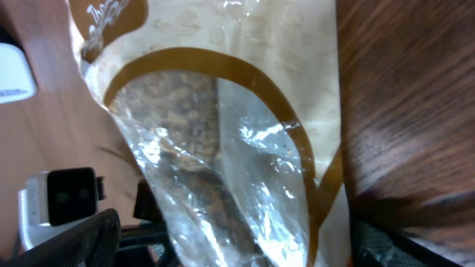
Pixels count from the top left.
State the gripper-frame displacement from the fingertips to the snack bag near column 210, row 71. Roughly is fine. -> Left: 8 mm, up: 57 mm and forward: 6 mm
